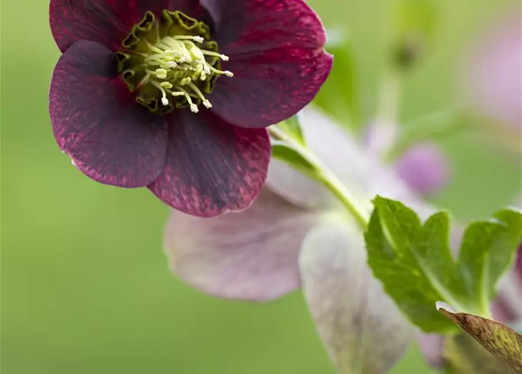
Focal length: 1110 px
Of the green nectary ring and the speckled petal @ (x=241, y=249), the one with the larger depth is the speckled petal.
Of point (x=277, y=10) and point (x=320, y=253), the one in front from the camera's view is point (x=277, y=10).
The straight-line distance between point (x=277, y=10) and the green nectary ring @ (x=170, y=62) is 2.5 cm.
